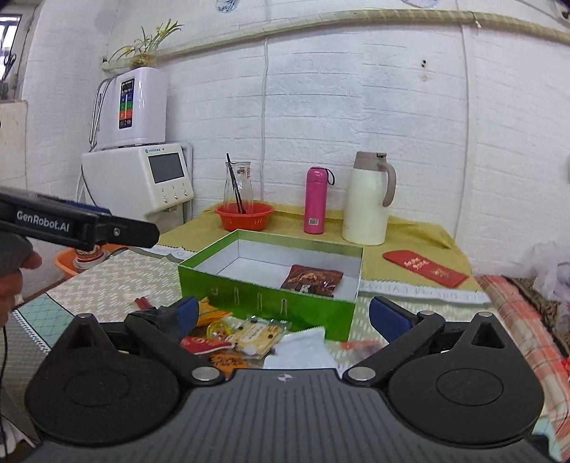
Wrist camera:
<question>Estimate the distance from the camera to the pale yellow packet at column 258, row 336. A rough figure will do. Don't use digits.</question>
<answer>three hundred twenty-two millimetres</answer>
<question>Estimate the distance from the camera to the dark red snack pouch at column 313, row 279. A rough figure will do. Don't use digits.</question>
<answer>four hundred eighty-nine millimetres</answer>
<question>Estimate the distance from the camera to the white packet at column 302, row 347. A rough figure will do. Don't use digits.</question>
<answer>two hundred ninety-nine millimetres</answer>
<question>Estimate the distance from the camera to point column 298, row 286. A rough figure will do. Don't use digits.</question>
<answer>four hundred seventy-one millimetres</answer>
<question>Estimate the distance from the camera to point column 384, row 285. A rough figure will do. Don't use digits.</question>
<answer>four hundred ninety-six millimetres</answer>
<question>Estimate the distance from the camera to point column 154, row 293. A rough figure will do. Don't use digits.</question>
<answer>four hundred thirty-seven millimetres</answer>
